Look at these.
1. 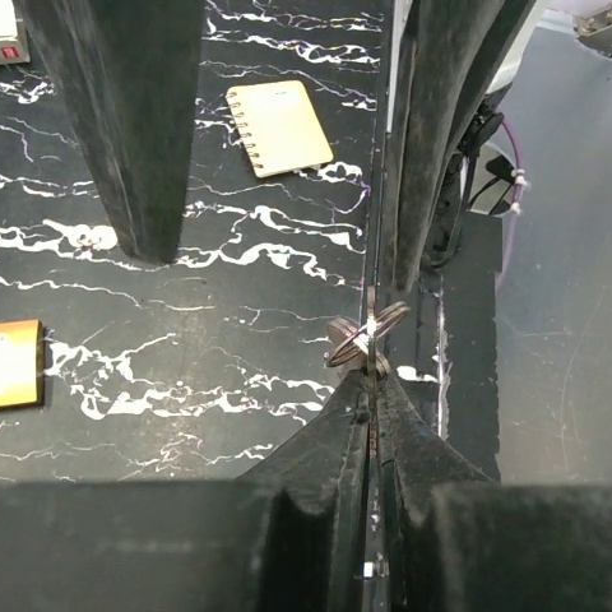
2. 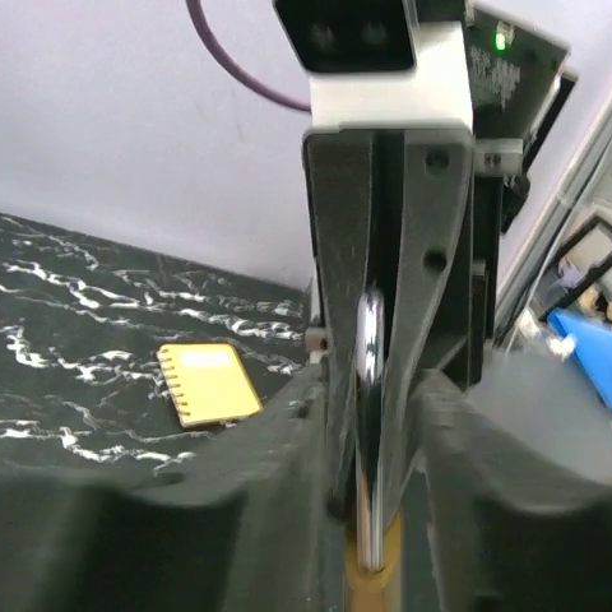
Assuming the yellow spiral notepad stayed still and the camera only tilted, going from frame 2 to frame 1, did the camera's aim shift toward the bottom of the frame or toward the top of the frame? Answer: toward the bottom of the frame
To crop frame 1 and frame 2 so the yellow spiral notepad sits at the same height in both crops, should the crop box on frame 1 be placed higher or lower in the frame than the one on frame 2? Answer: higher
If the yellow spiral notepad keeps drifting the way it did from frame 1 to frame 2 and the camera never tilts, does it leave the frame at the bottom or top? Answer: bottom
